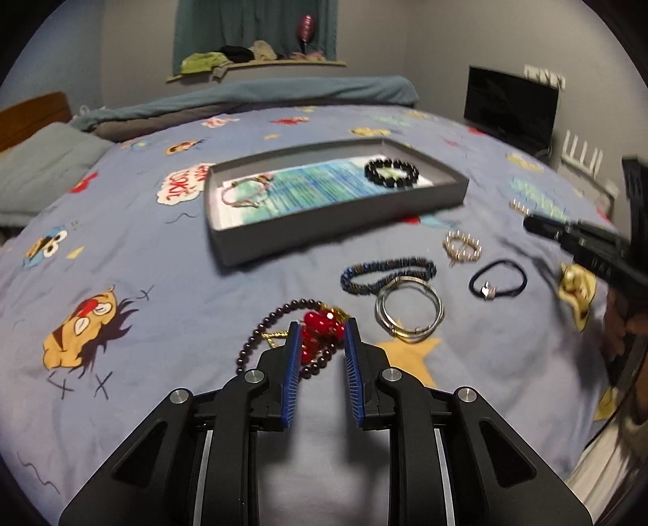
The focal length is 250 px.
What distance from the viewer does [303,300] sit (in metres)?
0.170

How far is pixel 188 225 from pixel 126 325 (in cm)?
14.0

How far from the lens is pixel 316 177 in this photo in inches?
13.07

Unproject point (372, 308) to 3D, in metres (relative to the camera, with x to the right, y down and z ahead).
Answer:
(0.033, 0.028, 0.167)

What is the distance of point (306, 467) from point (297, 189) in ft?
0.946

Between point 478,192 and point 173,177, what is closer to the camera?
point 478,192

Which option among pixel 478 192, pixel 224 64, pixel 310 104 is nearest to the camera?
pixel 478 192

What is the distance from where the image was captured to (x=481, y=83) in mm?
1099

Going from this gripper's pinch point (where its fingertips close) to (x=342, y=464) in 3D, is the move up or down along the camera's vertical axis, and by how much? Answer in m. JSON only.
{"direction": "down", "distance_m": 0.060}

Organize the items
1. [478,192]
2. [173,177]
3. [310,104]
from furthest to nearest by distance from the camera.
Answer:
[310,104] → [173,177] → [478,192]

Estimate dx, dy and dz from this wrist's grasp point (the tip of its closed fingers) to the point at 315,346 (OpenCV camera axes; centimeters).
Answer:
(-0.5, 1.2, 1.1)

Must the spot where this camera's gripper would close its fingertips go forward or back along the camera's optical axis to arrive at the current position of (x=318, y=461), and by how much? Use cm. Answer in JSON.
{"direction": "back", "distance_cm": 3.7}

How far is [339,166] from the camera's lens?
0.364 m

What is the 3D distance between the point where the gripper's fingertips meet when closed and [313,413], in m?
0.045

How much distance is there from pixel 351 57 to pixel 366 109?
156.7 centimetres

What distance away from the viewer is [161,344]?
13.6cm

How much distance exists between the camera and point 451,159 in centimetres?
42.5

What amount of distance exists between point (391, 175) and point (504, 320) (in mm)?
263

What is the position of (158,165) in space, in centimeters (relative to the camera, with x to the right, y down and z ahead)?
(-36.9, -22.8, 43.5)

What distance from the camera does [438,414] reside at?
0.063 meters

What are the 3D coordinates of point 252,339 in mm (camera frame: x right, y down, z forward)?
(-45, 45, 147)

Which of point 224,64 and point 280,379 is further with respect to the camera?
point 224,64

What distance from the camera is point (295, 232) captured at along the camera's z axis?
0.204m

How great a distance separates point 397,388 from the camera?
6.9 centimetres

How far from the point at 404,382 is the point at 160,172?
0.524 metres

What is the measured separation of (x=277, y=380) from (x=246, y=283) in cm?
12.0

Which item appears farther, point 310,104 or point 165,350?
point 310,104
